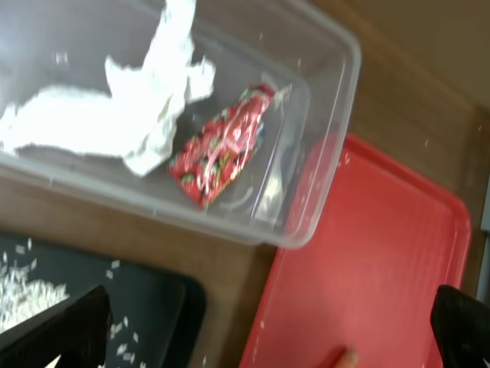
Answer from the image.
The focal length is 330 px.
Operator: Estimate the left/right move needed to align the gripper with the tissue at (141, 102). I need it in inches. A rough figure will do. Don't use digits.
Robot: Left: four inches
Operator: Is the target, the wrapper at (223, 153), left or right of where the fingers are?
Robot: Left
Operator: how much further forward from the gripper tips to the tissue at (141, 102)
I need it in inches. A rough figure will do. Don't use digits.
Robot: Seven inches
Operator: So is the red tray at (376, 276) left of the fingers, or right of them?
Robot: Right
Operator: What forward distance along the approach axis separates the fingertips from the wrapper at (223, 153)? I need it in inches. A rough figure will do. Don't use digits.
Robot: Nine inches
